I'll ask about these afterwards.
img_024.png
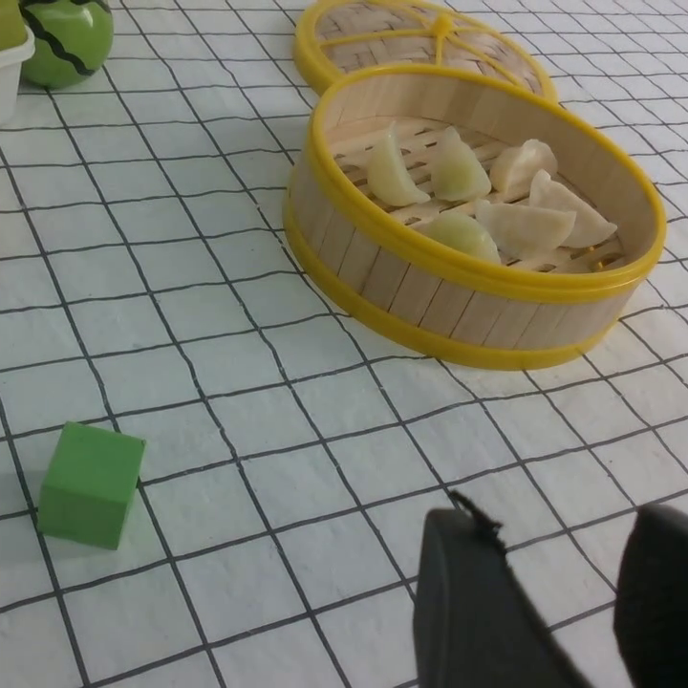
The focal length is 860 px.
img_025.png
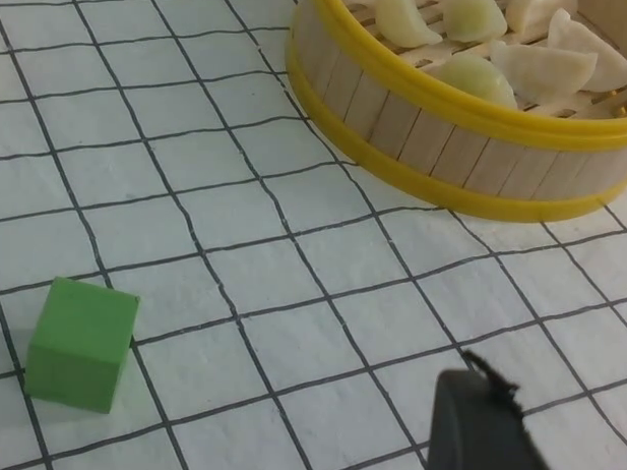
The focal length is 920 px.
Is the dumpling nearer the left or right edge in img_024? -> right
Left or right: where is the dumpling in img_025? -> right
